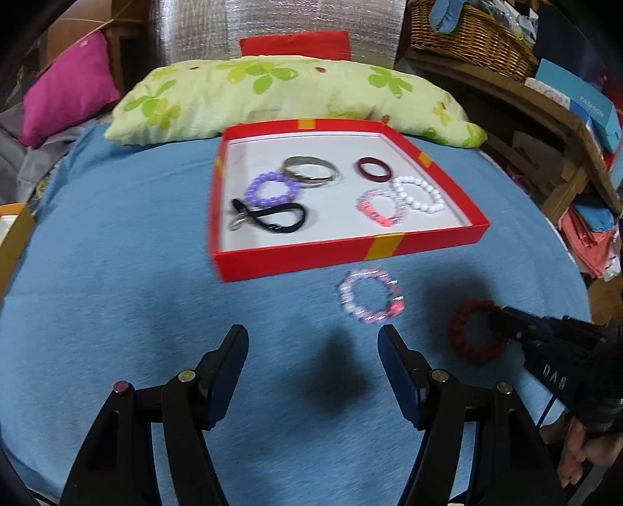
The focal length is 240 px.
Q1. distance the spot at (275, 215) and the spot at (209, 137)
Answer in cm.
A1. 25.4 centimeters.

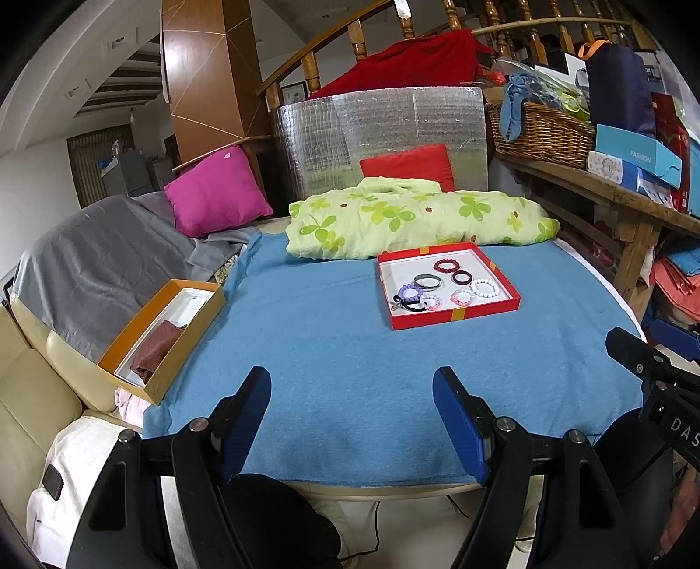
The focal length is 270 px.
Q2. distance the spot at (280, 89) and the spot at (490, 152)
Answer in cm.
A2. 110.7 centimeters.

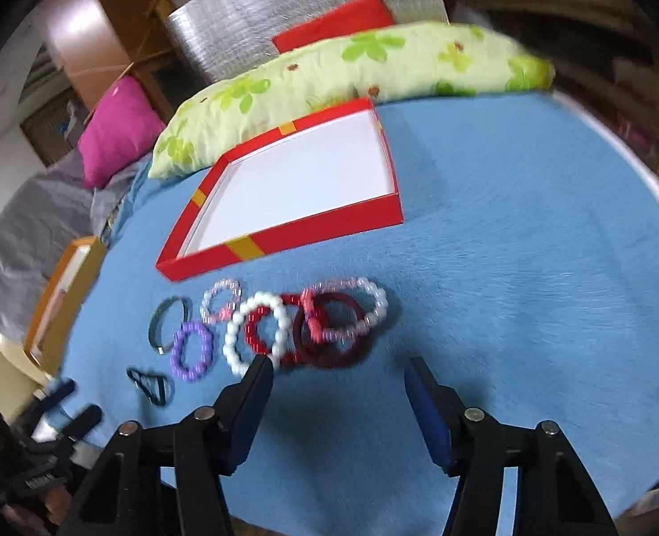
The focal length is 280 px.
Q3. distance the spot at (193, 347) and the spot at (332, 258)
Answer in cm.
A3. 14.7 centimeters.

